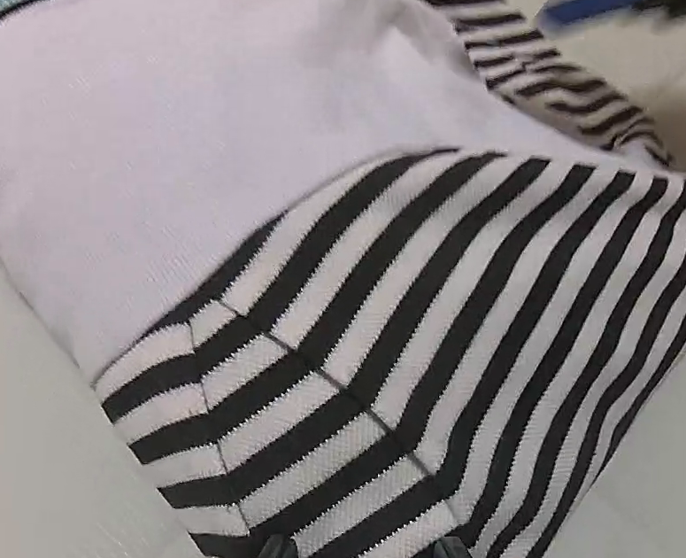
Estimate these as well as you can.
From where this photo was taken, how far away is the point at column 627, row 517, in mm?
about 231 millimeters
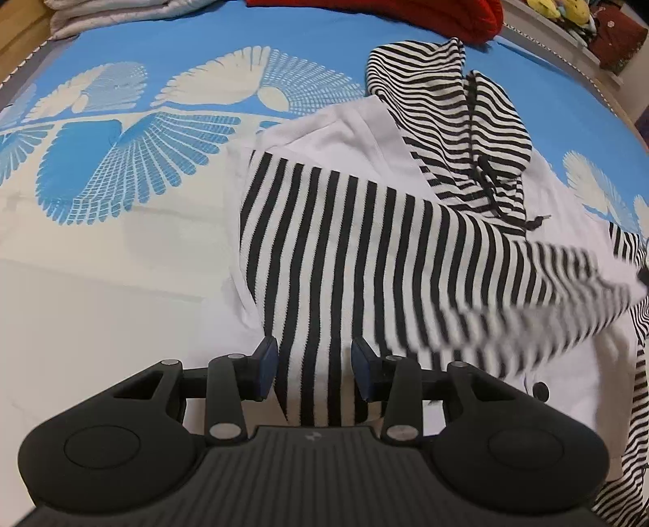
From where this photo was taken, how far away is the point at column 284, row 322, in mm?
about 202 millimeters
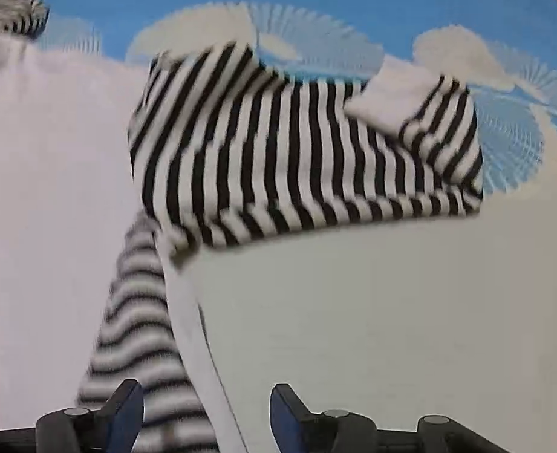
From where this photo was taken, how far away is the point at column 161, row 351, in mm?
about 205 millimeters
